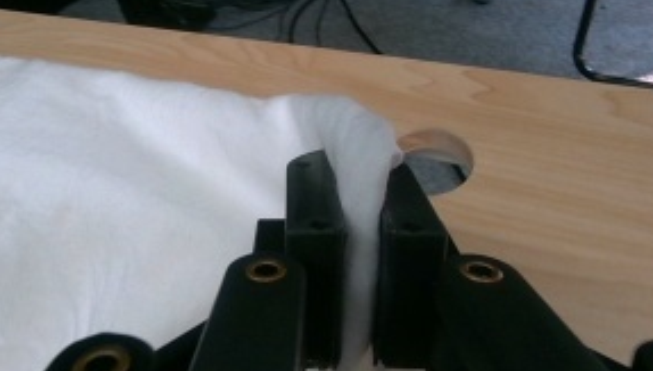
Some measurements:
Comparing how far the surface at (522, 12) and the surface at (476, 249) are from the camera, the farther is the surface at (522, 12).
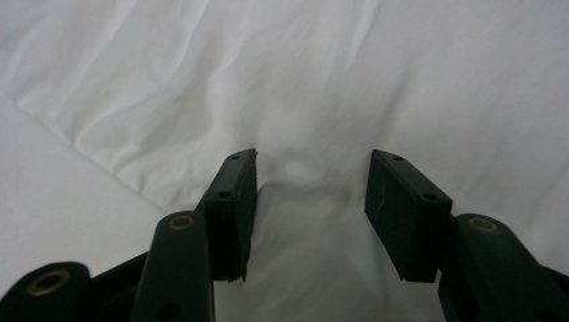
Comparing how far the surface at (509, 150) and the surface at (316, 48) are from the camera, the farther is the surface at (316, 48).
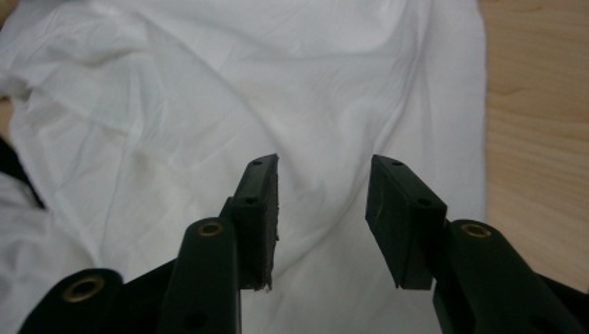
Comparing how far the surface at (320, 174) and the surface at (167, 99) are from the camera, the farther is the surface at (167, 99).
